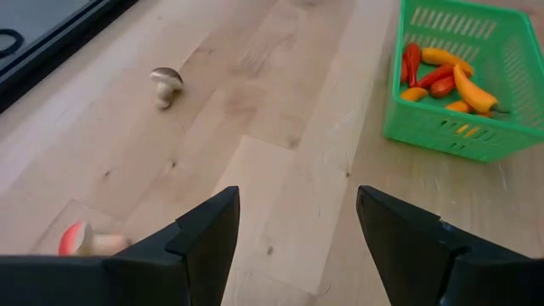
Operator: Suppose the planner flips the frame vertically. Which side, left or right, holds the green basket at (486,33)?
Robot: Right.
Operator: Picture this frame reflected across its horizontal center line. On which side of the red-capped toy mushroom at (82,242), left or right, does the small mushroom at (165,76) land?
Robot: Right.
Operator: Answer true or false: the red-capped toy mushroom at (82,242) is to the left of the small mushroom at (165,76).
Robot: True.
